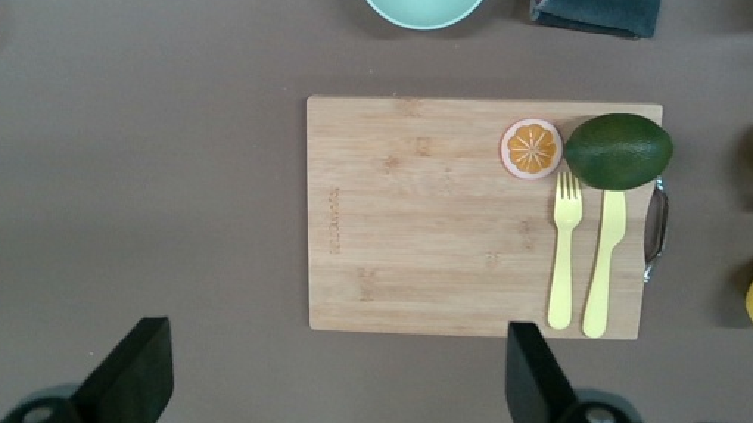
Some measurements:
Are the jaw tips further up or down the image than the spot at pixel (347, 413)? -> up
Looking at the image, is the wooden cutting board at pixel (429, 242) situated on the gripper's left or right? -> right
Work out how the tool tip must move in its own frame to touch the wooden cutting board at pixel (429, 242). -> 6.1 cm to the right / 9.9 cm down / 38.9 cm forward
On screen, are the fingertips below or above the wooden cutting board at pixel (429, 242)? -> below
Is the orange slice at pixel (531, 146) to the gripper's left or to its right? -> right
